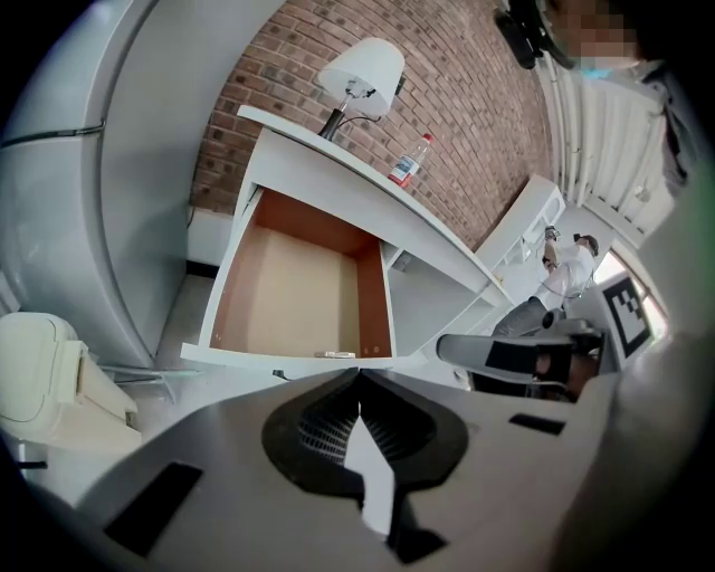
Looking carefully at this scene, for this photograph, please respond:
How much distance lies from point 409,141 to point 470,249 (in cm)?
134.6

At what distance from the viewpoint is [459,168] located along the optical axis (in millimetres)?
884

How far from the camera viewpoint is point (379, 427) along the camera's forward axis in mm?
82

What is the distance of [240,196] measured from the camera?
21.2cm

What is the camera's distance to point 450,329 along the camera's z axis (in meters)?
1.01

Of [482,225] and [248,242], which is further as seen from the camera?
[482,225]

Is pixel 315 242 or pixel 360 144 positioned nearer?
pixel 315 242

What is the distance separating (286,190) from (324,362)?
0.814ft

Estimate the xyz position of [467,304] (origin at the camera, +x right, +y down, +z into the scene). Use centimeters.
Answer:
(49.5, 9.6, 66.8)

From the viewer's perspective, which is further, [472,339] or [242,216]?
[242,216]

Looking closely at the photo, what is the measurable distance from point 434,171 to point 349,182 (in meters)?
0.93

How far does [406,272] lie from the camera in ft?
3.39

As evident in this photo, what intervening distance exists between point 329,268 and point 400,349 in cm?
73.4

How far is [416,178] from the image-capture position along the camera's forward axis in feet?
2.82

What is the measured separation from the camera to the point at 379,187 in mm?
259

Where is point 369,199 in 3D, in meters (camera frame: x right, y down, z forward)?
(0.022, -0.144, 0.272)

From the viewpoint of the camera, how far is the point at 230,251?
194 millimetres

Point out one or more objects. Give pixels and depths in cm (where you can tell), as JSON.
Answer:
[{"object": "bottle", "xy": [408, 164], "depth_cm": 43.5}, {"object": "lamp", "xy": [363, 77]}]
